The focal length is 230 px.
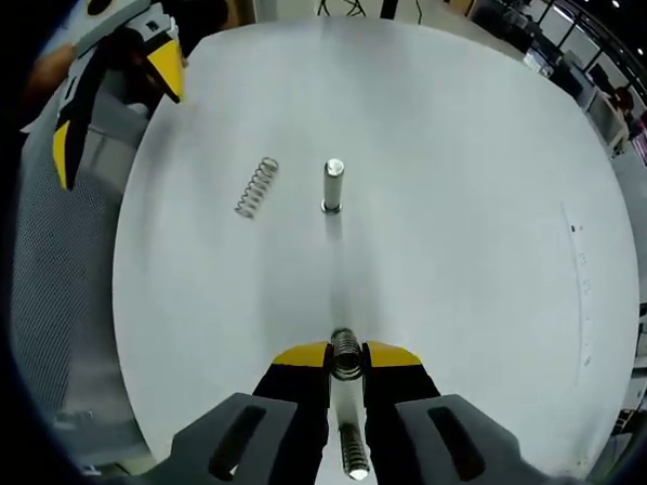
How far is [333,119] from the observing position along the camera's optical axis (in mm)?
205

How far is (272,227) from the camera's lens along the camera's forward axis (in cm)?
17.6

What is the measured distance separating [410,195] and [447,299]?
3.62 inches

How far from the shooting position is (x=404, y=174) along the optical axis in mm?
188

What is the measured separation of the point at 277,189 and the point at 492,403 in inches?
11.04

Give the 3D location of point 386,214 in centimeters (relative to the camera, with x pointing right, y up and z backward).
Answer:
(5.0, 2.2, -17.8)

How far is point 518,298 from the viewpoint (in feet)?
0.51

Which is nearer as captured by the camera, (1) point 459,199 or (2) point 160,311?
(2) point 160,311

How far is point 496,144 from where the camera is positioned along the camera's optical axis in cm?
20.4

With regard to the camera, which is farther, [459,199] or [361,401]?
[459,199]

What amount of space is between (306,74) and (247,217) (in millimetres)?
198

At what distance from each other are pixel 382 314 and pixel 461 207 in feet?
0.40

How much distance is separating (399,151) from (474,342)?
185 millimetres

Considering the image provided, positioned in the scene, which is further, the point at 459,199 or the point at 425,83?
the point at 425,83

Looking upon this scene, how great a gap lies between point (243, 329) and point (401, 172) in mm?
184

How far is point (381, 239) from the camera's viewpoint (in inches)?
6.79

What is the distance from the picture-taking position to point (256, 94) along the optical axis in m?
0.22

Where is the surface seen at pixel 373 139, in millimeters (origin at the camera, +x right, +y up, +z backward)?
(46, 98, -199)

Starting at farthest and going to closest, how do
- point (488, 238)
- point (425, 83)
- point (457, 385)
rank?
point (425, 83) > point (488, 238) > point (457, 385)

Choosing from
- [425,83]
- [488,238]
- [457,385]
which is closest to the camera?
[457,385]

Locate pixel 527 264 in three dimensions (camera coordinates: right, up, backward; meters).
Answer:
(0.207, -0.023, -0.165)

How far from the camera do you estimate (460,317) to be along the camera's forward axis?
0.15m

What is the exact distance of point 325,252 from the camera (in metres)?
0.17
